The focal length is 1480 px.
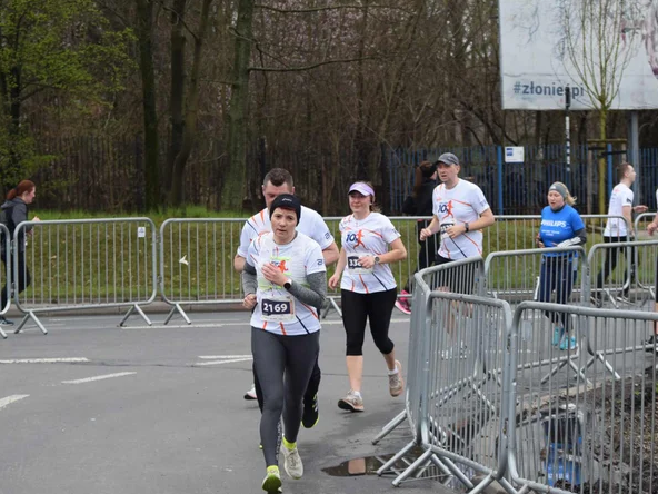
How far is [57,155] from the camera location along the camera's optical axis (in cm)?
3178

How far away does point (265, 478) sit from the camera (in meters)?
9.27

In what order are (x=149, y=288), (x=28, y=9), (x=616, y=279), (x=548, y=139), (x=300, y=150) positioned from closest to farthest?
(x=616, y=279) → (x=149, y=288) → (x=28, y=9) → (x=300, y=150) → (x=548, y=139)

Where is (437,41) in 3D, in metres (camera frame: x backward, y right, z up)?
(-40.38, 2.97, 5.62)

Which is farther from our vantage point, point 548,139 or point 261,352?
point 548,139

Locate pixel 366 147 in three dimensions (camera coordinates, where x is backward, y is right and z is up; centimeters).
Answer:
(-3784, 95, 255)

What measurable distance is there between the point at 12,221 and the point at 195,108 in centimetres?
1248

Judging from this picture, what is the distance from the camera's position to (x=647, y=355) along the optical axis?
7.86 m

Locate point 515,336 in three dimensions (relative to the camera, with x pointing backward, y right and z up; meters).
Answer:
(-8.44, 1.06, -0.51)

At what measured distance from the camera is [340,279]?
11.9 m

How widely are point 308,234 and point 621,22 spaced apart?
2525 centimetres

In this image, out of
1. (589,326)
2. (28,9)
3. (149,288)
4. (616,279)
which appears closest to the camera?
(589,326)

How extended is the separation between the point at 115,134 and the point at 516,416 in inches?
1134

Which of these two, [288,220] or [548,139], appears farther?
[548,139]

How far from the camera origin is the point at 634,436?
7748mm

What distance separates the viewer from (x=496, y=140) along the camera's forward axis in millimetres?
45017

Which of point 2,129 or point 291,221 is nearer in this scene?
point 291,221

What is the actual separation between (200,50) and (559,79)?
28.4 ft

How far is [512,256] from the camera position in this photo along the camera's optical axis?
14220 mm

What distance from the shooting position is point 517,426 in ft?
28.0

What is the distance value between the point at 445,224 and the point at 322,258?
404 centimetres

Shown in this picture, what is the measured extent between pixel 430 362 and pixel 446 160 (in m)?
4.08

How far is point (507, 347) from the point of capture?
837 centimetres
